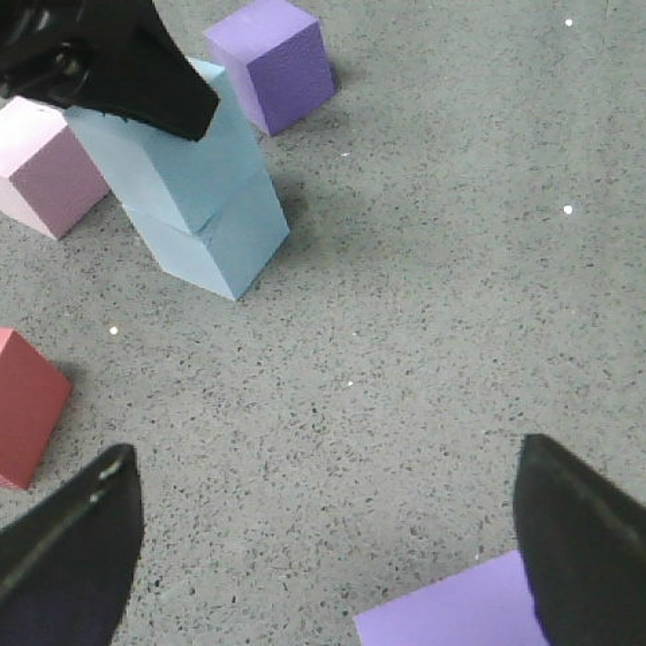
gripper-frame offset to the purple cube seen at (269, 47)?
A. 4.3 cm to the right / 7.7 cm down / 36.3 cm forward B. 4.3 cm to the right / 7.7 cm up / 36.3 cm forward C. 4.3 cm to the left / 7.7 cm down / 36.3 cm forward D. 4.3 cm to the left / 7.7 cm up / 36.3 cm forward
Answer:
D
